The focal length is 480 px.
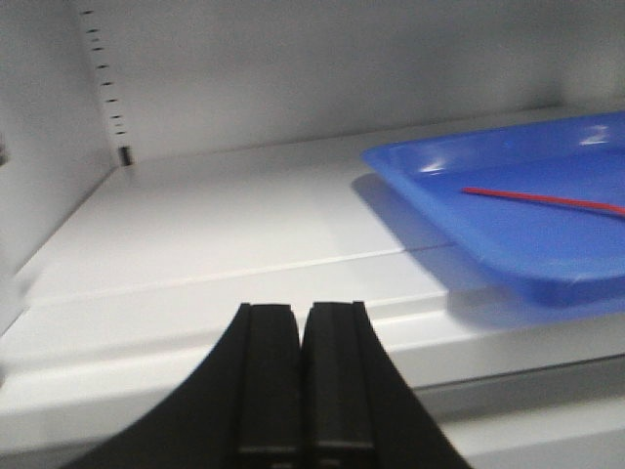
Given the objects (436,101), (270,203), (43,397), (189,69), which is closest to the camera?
(43,397)

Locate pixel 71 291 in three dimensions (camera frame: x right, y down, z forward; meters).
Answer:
(-0.141, 0.048, 0.298)

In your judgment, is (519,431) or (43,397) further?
(519,431)

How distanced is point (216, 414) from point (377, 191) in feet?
1.138

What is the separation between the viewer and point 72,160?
0.466m

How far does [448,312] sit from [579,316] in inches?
2.29

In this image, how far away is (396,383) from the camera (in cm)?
8.4

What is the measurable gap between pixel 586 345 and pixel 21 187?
1.215 feet

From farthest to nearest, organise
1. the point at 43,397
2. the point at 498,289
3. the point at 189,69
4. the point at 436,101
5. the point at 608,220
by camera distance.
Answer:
the point at 436,101 > the point at 189,69 > the point at 608,220 > the point at 498,289 > the point at 43,397

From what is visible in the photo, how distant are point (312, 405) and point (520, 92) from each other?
2.210 ft

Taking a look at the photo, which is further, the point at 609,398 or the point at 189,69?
the point at 189,69

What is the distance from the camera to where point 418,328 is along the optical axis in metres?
0.234

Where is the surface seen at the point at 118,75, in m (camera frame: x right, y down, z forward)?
(-0.218, -0.163, 0.578)

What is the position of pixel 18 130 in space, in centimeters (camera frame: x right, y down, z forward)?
(-21.2, -6.2, 36.3)

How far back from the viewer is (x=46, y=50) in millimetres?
445

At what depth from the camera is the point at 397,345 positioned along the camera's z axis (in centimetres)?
22.3

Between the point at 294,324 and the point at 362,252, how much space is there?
20.5cm

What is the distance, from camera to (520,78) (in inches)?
25.47

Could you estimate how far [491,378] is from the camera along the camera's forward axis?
23.3 centimetres

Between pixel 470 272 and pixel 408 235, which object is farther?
pixel 408 235

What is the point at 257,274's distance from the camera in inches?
11.56

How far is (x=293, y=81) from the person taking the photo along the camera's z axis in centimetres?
61.1

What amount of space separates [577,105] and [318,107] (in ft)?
1.163
